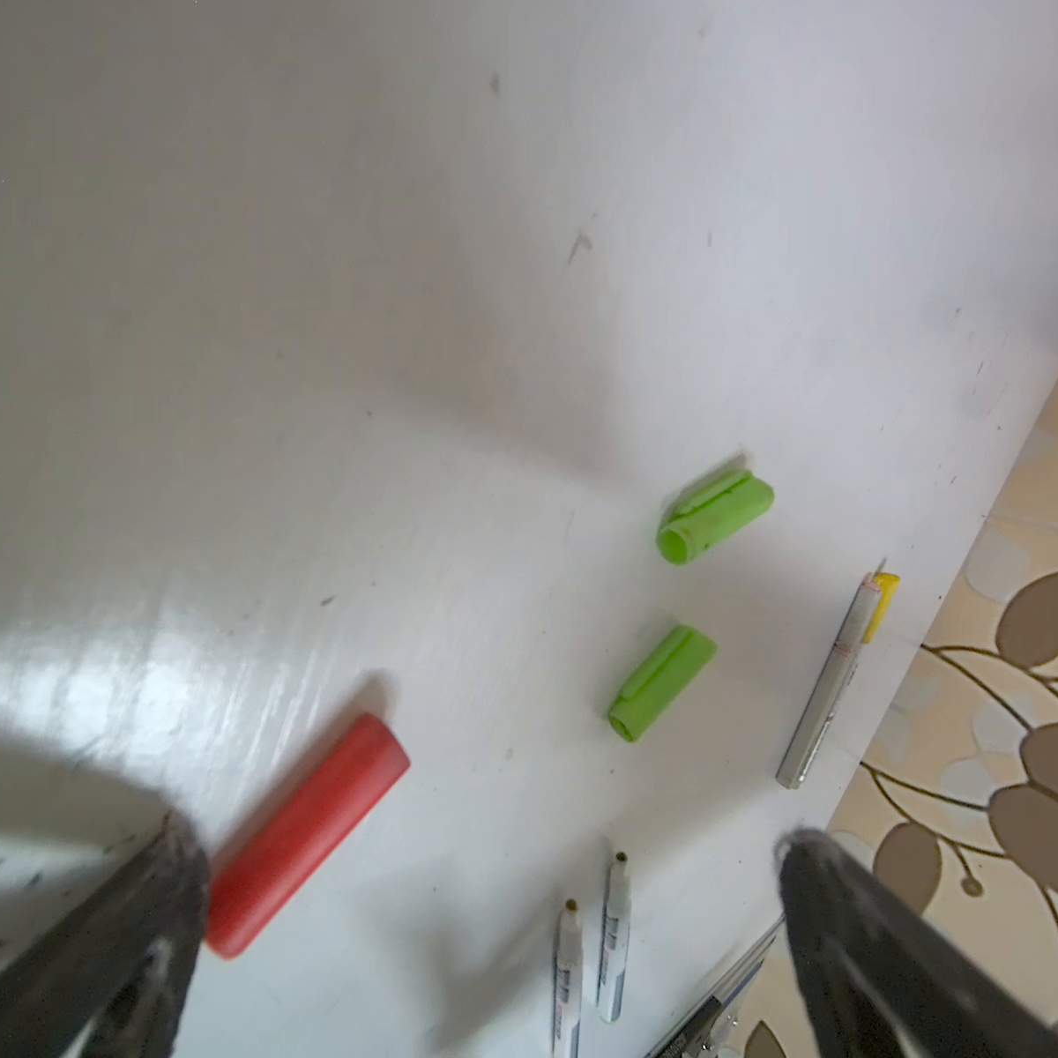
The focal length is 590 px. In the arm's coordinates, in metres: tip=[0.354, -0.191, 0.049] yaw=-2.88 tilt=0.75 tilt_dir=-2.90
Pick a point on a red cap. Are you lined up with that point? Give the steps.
Red cap: pixel (309, 834)
Where the gripper would land if lowered straight down: (396, 755)
Offset right in the picture ≈ -0.018 m
Offset up in the picture ≈ -0.006 m
Picture right, in the arm's axes = (cos(yaw), sin(yaw)) = (cos(-2.88), sin(-2.88)) = (-0.966, -0.259)
Picture up, in the arm's axes = (-sin(yaw), cos(yaw)) = (0.259, -0.966)
Move = offset right · picture right + offset up · picture up = -0.018 · (-0.966, -0.259) + (-0.006) · (0.259, -0.966) = (0.016, 0.010) m
Goal = tip + move = (0.354, -0.191) + (0.016, 0.010) = (0.370, -0.181) m
Distance to move = √(0.016² + 0.010²) = 0.019 m
Lined up (within 0.02 m)? 0.019 < 0.02, so yes
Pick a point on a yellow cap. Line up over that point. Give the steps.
Yellow cap: pixel (882, 606)
Where the gripper would land if lowered straight down: (396, 755)
Offset right in the picture ≈ 0.310 m
Offset up in the picture ≈ -0.106 m, ignoring height (the point only appears above the landing spot because of the viewpoint)
Picture right, in the arm's axes = (cos(yaw), sin(yaw)) = (cos(-2.88), sin(-2.88)) = (-0.966, -0.259)
Picture up, in the arm's axes = (-sin(yaw), cos(yaw)) = (0.259, -0.966)
Move = offset right · picture right + offset up · picture up = 0.310 · (-0.966, -0.259) + (-0.106) · (0.259, -0.966) = (-0.327, 0.022) m
Goal = tip + move = (0.354, -0.191) + (-0.327, 0.022) = (0.027, -0.169) m
Distance to move = √((-0.327)² + 0.022²) = 0.328 m
Lined up before moving (within 0.02 m)? 0.328 ≥ 0.02, so no
